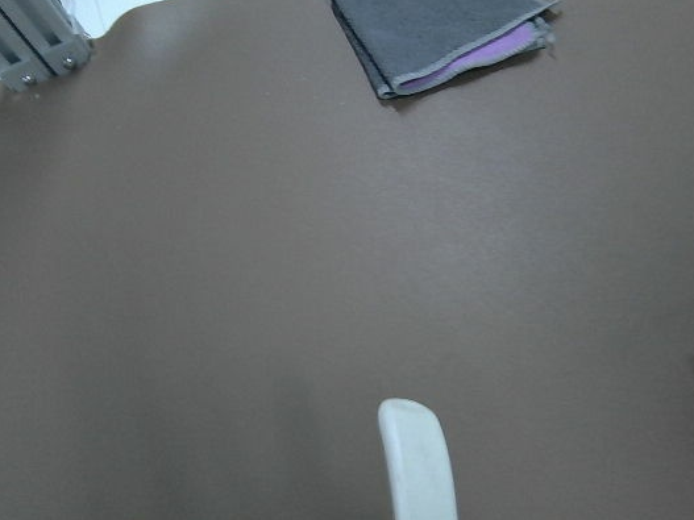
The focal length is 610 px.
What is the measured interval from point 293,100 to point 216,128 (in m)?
0.056

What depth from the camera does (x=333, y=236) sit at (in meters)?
0.364

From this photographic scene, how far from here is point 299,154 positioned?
15.73 inches

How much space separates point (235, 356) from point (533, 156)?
210 mm

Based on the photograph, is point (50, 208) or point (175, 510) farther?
point (50, 208)

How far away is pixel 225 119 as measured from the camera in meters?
0.429

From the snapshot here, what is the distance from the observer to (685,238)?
316 millimetres

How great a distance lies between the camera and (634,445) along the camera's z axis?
0.898 feet

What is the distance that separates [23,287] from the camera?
0.394 meters

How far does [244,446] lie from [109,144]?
247 mm

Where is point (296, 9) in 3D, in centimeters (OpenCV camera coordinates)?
(-3.8, -19.2, 47.0)

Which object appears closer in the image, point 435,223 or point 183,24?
point 435,223

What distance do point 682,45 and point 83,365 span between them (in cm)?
41.6

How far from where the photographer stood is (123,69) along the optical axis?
47.7 centimetres

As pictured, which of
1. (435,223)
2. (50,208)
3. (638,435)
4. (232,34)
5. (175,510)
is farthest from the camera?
(232,34)

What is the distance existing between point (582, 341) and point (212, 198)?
0.241m

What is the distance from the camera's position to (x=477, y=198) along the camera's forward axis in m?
0.356

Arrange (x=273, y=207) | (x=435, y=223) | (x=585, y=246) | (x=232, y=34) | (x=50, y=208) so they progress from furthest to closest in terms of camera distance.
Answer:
1. (x=232, y=34)
2. (x=50, y=208)
3. (x=273, y=207)
4. (x=435, y=223)
5. (x=585, y=246)

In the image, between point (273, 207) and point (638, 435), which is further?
point (273, 207)

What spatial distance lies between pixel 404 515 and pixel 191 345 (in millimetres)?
232

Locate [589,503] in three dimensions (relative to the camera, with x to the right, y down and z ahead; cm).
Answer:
(10.8, 10.9, 26.7)

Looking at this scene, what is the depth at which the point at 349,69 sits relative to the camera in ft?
1.404

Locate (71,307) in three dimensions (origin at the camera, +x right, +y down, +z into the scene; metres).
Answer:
(-0.167, 0.029, 0.379)
